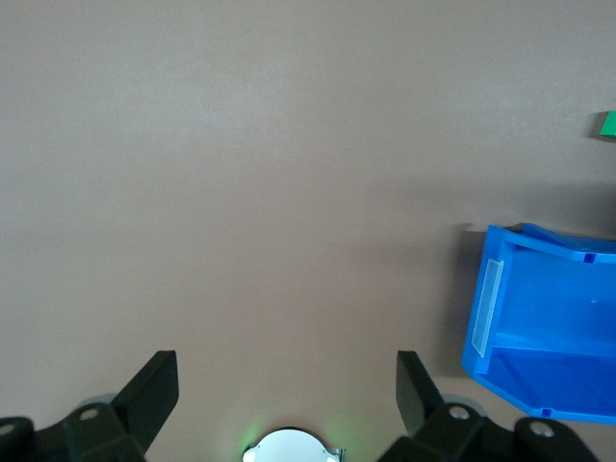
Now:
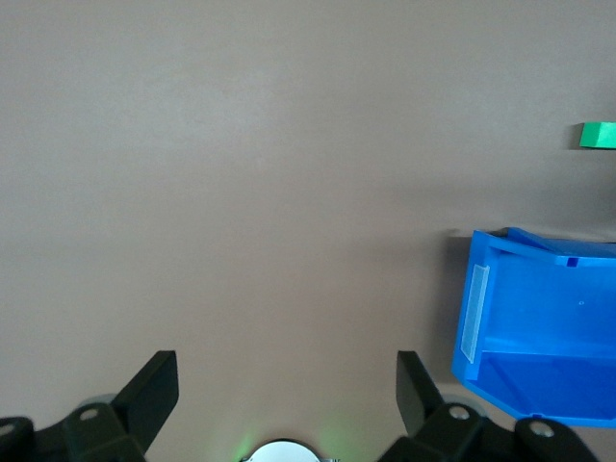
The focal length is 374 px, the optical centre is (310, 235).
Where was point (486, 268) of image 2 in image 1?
[500, 262]
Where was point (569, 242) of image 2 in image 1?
[586, 239]
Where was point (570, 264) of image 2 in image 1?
[587, 260]
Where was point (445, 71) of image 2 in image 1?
[465, 64]
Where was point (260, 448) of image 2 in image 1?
[267, 435]
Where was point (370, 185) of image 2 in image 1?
[386, 177]
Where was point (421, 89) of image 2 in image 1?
[440, 81]
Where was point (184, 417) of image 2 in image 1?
[193, 402]
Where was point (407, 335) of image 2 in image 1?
[417, 328]
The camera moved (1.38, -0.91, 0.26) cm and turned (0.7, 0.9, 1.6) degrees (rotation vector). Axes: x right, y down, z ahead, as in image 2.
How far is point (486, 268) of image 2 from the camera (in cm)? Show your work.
Same point in image 1: (500, 262)
Lens distortion: small
With the camera's turn undone = (500, 262) rotated by (-0.7, -0.9, -1.6) degrees = (494, 261)
Parallax in x = 494 - 486 = 8 px, too small to triangulate
Estimated depth ≈ 53.8 cm
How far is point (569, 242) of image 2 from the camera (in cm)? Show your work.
Same point in image 1: (586, 239)
Lens distortion: small
With the camera's turn undone = (586, 239) rotated by (-0.7, -0.9, -1.6) degrees = (577, 236)
Parallax in x = 577 - 569 = 8 px, too small to triangulate
Estimated depth ≈ 56.8 cm
